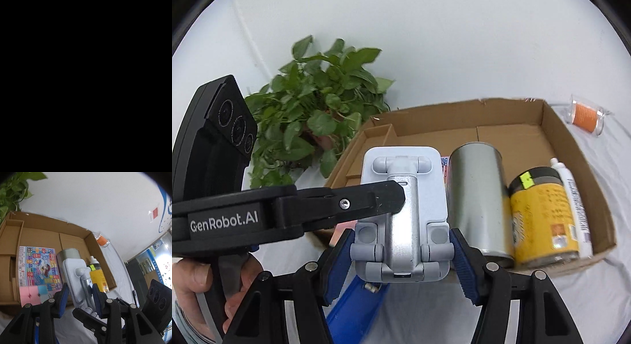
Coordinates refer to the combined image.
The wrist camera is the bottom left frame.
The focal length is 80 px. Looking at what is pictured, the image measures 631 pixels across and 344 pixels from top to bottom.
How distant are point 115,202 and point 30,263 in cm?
62.4

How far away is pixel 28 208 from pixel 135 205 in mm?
810

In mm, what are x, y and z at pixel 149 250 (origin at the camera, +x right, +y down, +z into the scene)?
(1879, -248, 1839)

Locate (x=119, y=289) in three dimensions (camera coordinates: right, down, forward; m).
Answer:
(0.222, 0.199, 0.474)

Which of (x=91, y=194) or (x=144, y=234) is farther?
(x=144, y=234)

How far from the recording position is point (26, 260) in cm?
18.6

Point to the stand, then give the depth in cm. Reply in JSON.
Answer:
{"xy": [75, 277], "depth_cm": 12.7}

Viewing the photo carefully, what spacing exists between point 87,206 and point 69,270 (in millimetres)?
475

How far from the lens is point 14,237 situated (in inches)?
6.91

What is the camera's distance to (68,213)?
0.446 metres

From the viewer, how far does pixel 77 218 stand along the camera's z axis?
1.682ft

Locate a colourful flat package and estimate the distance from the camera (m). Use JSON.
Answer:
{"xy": [38, 266], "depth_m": 0.207}

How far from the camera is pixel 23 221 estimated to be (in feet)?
0.671

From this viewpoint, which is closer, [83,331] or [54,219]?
[83,331]

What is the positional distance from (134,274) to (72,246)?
8.093ft

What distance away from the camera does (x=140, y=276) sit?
80.70 inches

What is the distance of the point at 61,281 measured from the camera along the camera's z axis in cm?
22.8

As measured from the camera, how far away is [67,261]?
5.27 inches

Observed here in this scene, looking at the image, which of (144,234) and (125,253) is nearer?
(144,234)

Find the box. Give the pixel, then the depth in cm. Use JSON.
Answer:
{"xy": [40, 224], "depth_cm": 30.5}
